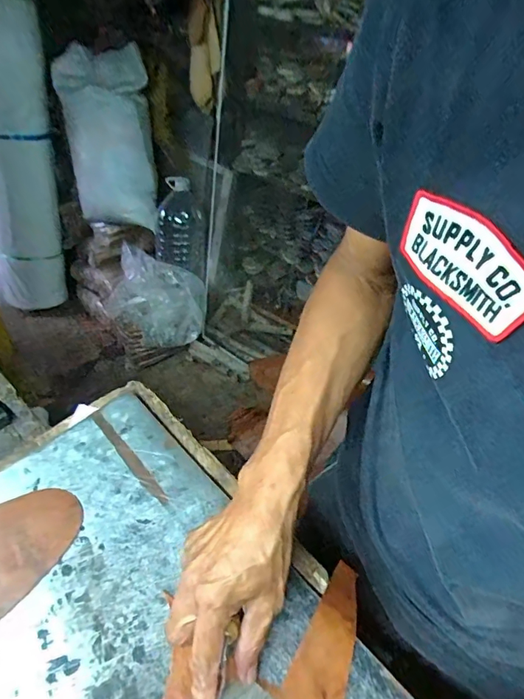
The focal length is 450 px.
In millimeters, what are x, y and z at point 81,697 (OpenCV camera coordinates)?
(-134, 258, 333)

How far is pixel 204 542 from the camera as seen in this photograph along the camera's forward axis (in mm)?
348

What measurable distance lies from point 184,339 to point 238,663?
147.3cm

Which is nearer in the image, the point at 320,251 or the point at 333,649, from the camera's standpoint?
the point at 333,649

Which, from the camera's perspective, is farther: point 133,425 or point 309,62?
point 309,62

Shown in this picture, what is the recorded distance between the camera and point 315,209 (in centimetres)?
158.5

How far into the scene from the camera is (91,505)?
1.433ft

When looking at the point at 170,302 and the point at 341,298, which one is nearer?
the point at 341,298

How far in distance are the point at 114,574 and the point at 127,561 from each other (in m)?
0.014

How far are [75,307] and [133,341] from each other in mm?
467

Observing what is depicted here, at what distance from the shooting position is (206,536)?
352mm

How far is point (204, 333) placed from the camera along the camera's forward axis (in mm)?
1824

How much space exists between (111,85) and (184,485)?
1524mm

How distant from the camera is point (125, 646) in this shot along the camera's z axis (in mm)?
356

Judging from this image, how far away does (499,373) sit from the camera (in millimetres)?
228

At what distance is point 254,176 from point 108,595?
1526 mm

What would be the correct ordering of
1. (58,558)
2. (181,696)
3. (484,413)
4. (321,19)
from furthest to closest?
(321,19)
(58,558)
(181,696)
(484,413)

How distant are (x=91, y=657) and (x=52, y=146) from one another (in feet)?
6.350

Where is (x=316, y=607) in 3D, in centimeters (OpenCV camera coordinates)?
(4.6, 21.4, 37.2)

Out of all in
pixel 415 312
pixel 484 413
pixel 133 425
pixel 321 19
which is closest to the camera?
pixel 484 413

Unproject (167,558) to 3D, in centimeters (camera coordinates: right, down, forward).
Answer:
(-8.5, 18.7, 40.2)

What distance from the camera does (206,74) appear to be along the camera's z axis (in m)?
1.496

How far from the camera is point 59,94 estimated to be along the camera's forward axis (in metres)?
1.622
